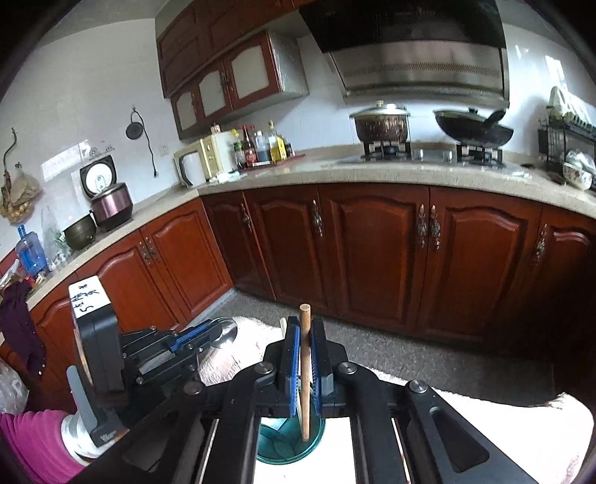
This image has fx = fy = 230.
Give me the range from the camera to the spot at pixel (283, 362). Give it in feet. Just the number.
0.3
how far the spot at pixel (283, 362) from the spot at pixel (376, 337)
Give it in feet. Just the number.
3.6
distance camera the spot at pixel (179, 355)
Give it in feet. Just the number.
0.6
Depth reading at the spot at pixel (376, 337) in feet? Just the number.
3.5
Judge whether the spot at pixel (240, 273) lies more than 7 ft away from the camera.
nope
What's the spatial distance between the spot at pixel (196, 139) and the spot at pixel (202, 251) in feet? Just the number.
3.4
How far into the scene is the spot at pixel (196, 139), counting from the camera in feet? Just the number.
5.2
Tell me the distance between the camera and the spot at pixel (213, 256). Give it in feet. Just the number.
4.6
